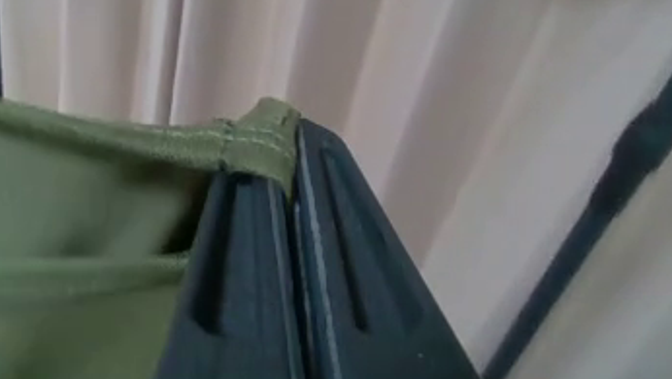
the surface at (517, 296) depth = 96.0 centimeters
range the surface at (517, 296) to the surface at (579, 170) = 22.9 centimeters
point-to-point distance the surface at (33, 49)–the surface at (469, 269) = 79.7 centimeters
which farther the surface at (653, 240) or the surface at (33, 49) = the surface at (33, 49)
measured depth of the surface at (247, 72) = 88.2 centimeters
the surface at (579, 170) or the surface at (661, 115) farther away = the surface at (579, 170)
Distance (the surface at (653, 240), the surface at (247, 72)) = 56.5 centimeters
